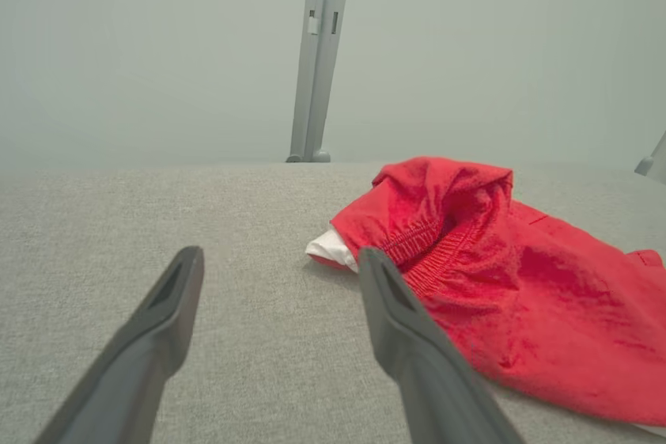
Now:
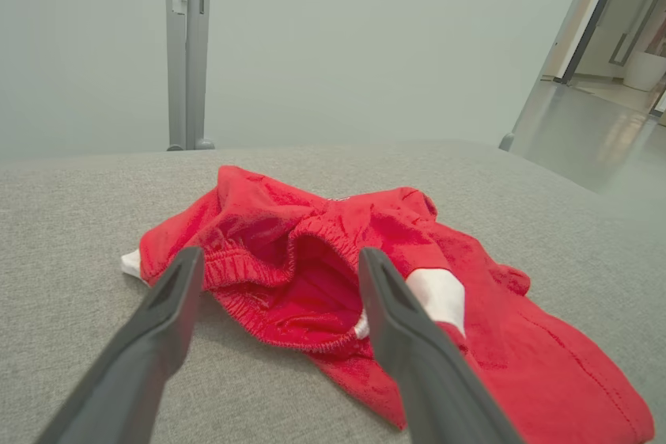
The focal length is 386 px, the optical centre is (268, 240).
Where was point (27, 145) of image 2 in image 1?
[169, 150]
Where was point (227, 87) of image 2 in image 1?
[348, 102]
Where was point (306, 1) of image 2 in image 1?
[435, 19]
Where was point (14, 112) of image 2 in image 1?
[162, 121]
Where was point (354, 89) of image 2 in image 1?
[476, 106]
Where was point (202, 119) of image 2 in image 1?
[321, 132]
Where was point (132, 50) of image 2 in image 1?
[267, 67]
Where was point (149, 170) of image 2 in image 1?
[297, 180]
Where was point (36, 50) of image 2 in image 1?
[187, 68]
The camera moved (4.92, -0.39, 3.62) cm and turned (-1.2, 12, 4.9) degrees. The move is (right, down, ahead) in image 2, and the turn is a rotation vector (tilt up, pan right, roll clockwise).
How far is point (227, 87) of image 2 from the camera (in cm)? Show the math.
In image 1: (348, 102)
Lens distortion: small
Corrected for the turn = (348, 102) rotated by (1.2, -12, -4.9) degrees = (254, 93)
Shift in x = 254 − 227 = 27 px
Pixels from centre = 254 − 268 = -14 px
Depth = (focal length × move right − pixels from centre × move ahead) / shift = (386 × 4.92 − (-14) × 3.62) / 27 = (1899.12 − (-50.68)) / 27 = 1949.8 / 27 = 72.2 cm
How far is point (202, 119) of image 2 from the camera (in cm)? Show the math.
In image 1: (321, 132)
Lens distortion: small
Corrected for the turn = (321, 132) rotated by (1.2, -12, -4.9) degrees = (230, 123)
Shift in x = 230 − 202 = 28 px
Pixels from centre = 230 − 268 = -38 px
Depth = (focal length × move right − pixels from centre × move ahead) / shift = (386 × 4.92 − (-38) × 3.62) / 28 = (1899.12 − (-137.56)) / 28 = 2036.68 / 28 = 72.7 cm
